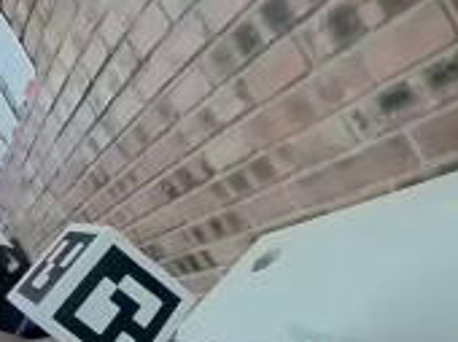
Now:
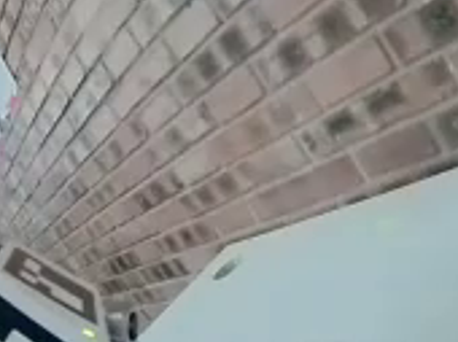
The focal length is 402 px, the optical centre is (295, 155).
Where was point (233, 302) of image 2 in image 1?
[273, 295]
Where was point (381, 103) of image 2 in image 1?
[443, 76]
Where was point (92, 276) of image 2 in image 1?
hidden
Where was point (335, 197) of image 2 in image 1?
[386, 181]
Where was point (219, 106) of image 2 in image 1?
[258, 83]
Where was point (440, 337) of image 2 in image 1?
out of view
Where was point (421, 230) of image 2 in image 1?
out of view
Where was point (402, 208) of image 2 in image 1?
out of view
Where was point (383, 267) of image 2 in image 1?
out of view
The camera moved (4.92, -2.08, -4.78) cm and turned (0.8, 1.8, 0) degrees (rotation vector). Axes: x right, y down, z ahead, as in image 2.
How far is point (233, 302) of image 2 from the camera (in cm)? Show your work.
Same point in image 1: (273, 295)
Lens distortion: too large to triangulate
Depth ≈ 51.6 cm
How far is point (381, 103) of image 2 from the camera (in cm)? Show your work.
Same point in image 1: (443, 76)
Lens distortion: too large to triangulate
Depth ≈ 50.5 cm
